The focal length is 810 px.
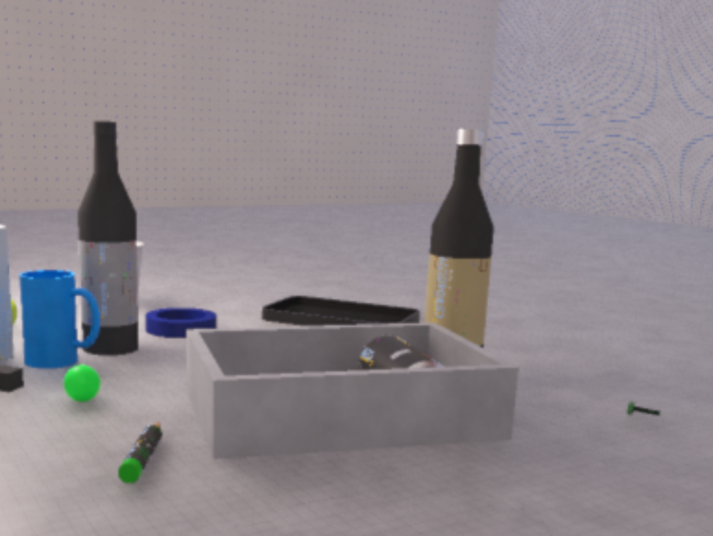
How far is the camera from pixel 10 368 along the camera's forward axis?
0.892 m

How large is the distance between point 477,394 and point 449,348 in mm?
134

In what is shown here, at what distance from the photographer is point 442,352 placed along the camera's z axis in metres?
0.945

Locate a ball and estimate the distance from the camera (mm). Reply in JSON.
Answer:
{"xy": [82, 383], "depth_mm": 840}

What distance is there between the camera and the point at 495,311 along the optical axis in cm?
146.5

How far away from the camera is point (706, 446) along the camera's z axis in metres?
0.831

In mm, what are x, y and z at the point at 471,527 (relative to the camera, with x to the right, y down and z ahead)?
(89, 199, 619)

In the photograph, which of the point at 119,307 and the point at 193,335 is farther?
the point at 119,307

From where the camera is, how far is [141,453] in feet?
2.229

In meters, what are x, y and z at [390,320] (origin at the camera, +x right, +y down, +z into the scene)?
(0.055, 0.086, 1.335)

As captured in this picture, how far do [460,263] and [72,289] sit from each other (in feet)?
1.568

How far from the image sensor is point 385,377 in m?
0.763

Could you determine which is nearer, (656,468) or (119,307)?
(656,468)

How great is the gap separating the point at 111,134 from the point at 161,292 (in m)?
0.518

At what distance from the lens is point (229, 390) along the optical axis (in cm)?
71.6

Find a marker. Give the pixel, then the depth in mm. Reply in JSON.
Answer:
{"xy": [139, 453], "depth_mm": 677}

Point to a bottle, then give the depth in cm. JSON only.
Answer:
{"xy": [462, 248], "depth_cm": 100.3}

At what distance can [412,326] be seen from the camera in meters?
0.972

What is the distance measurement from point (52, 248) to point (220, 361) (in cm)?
129.6
